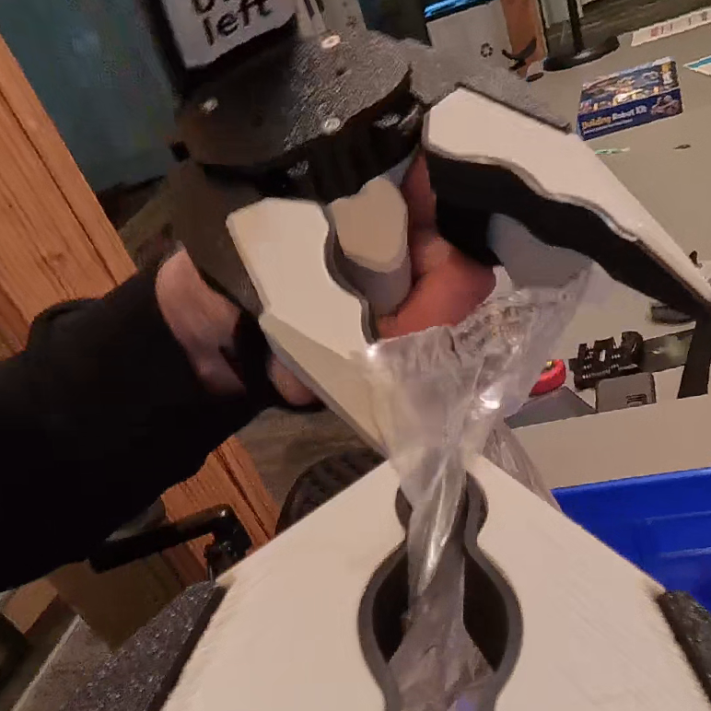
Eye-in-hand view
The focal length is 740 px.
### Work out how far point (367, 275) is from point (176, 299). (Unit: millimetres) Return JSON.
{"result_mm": 120}

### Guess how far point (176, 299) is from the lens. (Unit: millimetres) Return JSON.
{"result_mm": 326}

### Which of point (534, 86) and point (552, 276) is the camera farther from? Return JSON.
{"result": "point (534, 86)"}

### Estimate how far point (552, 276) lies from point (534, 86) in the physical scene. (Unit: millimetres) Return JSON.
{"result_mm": 2440}

